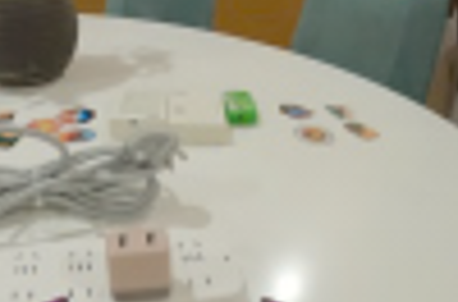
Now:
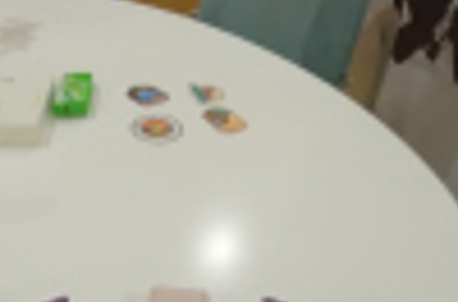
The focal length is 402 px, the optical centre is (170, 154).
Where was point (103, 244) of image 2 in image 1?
[310, 212]
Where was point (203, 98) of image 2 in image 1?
[339, 115]
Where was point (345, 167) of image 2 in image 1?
[455, 164]
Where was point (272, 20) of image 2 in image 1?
[359, 59]
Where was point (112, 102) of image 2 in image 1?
[271, 115]
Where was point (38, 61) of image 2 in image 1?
[188, 83]
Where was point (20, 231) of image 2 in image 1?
[239, 204]
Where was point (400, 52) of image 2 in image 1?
out of view
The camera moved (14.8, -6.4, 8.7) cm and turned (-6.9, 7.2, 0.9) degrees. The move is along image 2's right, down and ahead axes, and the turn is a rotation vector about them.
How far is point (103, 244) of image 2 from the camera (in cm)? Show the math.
In image 1: (310, 212)
Lens distortion: too large to triangulate
Estimated depth ≈ 31.9 cm
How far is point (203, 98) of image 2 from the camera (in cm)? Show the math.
In image 1: (339, 115)
Lens distortion: too large to triangulate
Estimated depth ≈ 52.2 cm
